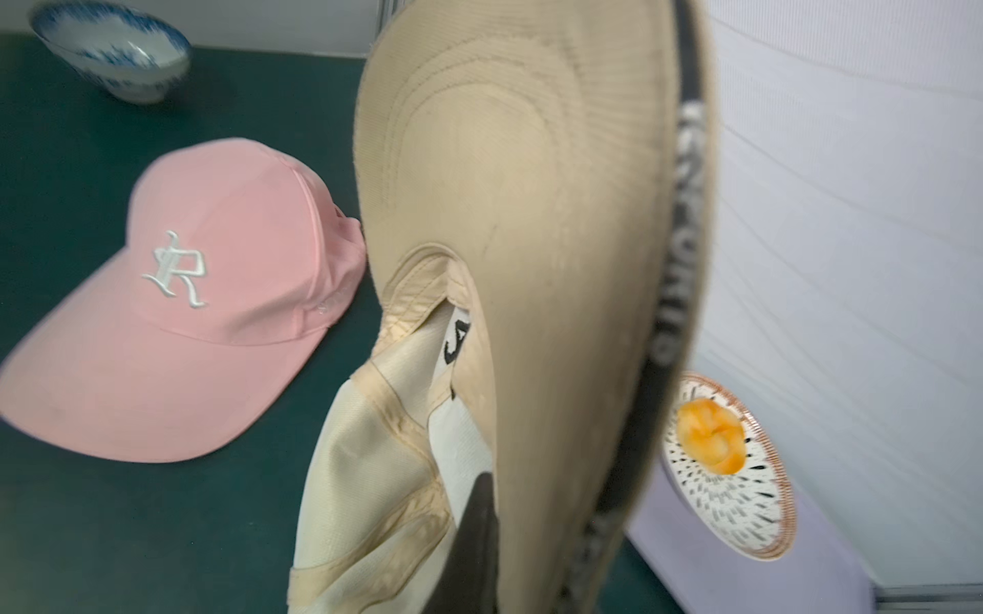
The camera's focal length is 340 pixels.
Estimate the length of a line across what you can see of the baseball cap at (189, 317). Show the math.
Physical size ≈ 18.3 cm
Opposite edges: (109, 259), (284, 387)
Apparent size = √((284 - 109)² + (387 - 259)²) = 217 px
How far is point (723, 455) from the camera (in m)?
0.438
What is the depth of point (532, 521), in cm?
6.4
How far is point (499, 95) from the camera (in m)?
0.081
